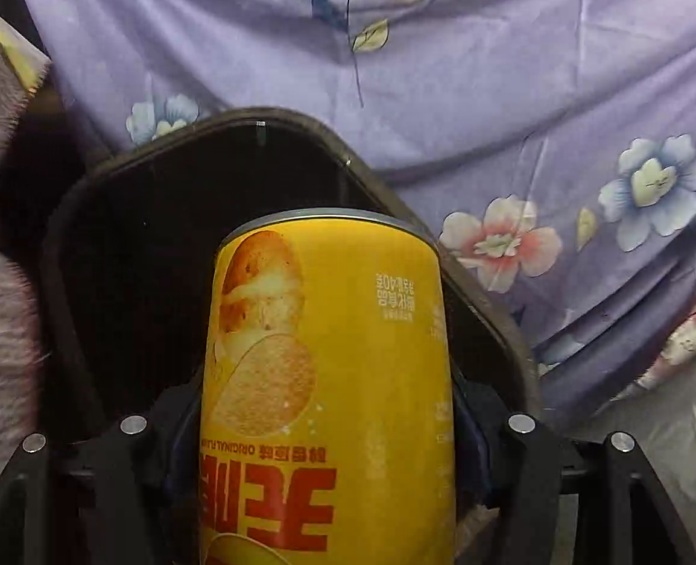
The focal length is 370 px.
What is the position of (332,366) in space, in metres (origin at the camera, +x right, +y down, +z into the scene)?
(-0.003, 0.016, 0.071)

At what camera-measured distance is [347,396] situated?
0.229 ft

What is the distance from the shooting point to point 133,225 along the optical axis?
25.0 cm

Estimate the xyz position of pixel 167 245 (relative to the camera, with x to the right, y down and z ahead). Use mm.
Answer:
(-155, -30, 290)

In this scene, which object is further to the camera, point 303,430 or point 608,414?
point 608,414

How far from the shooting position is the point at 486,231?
42.8 centimetres

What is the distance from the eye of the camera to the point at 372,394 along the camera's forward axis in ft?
0.234

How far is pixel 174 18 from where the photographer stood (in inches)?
10.98

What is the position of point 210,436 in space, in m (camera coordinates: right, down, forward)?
(-0.030, 0.035, 0.073)

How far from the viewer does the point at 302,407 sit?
6.8 cm

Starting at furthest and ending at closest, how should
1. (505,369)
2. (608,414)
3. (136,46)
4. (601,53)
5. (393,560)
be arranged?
(608,414)
(136,46)
(601,53)
(505,369)
(393,560)

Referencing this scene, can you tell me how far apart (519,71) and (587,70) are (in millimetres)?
68

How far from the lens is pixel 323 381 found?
0.070 m

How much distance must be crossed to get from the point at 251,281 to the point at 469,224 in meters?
0.397

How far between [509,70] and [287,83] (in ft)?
0.735

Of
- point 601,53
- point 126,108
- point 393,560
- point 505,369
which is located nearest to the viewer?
point 393,560

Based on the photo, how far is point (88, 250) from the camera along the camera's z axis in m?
0.205

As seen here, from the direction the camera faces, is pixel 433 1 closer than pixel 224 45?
Yes

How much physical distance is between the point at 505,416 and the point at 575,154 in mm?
343

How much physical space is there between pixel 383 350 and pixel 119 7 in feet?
1.430

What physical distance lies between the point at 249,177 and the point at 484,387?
0.249 m

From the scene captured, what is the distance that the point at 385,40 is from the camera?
299mm

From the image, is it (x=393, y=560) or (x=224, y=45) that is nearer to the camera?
(x=393, y=560)
